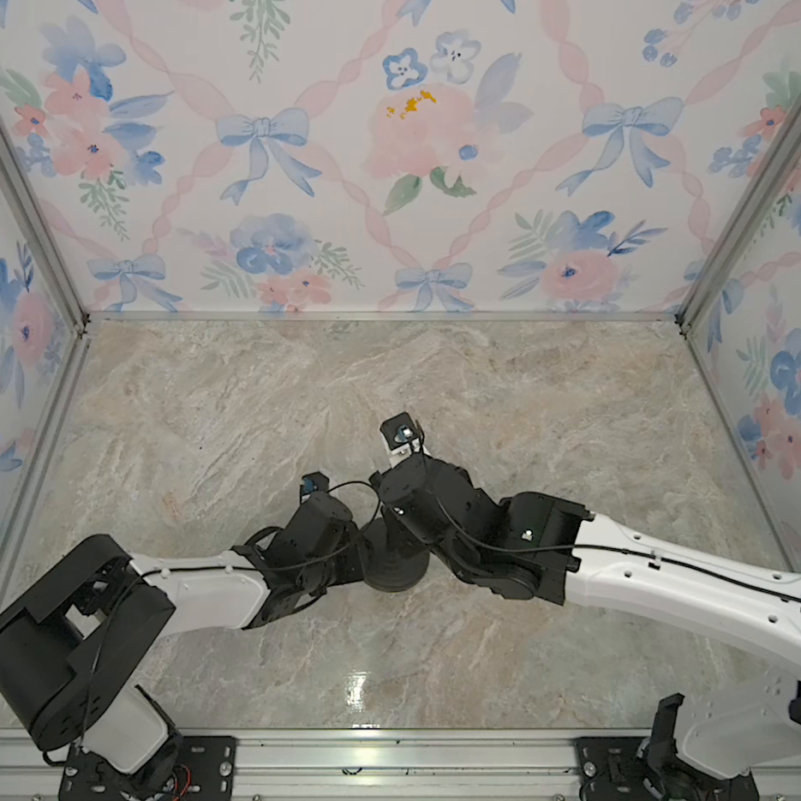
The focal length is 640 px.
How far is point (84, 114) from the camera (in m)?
0.951
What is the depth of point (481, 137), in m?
0.992
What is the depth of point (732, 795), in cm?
73.7
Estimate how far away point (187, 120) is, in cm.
96.2
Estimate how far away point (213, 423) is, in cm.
107.7
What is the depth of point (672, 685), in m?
0.823
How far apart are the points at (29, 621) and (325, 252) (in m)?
0.823
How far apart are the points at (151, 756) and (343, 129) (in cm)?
85.4
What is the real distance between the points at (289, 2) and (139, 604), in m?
0.764
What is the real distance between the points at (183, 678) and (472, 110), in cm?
89.2
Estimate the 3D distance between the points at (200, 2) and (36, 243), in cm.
49.6
